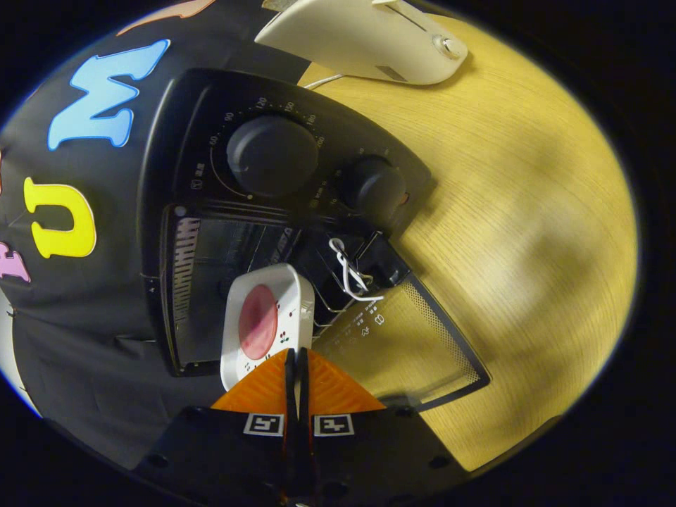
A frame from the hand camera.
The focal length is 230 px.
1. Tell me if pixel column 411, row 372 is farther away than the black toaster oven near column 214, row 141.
yes
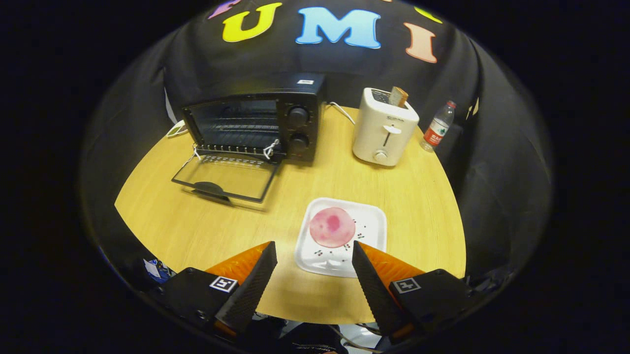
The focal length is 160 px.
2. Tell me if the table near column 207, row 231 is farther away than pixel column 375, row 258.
yes
